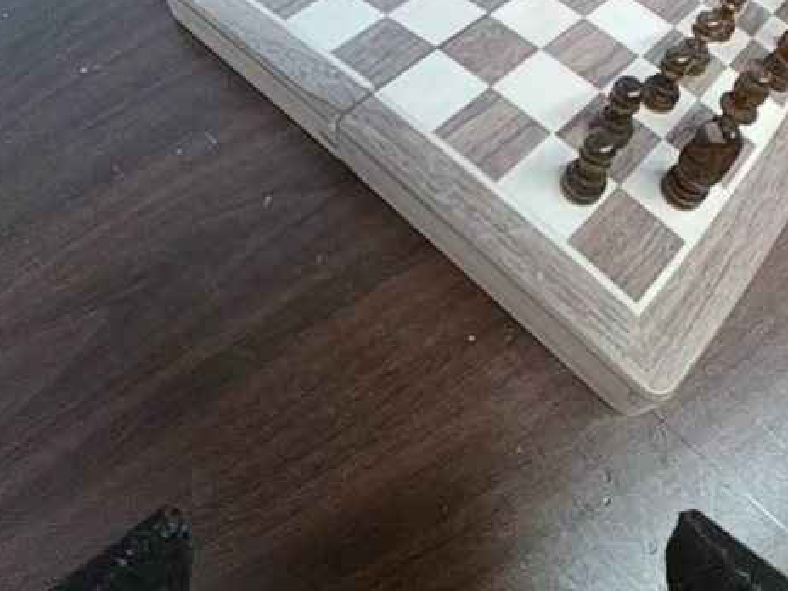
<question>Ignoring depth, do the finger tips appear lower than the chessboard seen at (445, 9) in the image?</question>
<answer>Yes</answer>
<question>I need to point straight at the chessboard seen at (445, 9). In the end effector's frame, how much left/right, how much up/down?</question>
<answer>0.6 centimeters right, then 8.7 centimeters up</answer>
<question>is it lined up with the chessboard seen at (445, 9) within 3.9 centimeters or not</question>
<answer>No</answer>
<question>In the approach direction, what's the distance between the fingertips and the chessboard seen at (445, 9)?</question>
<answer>About 18.3 centimeters</answer>
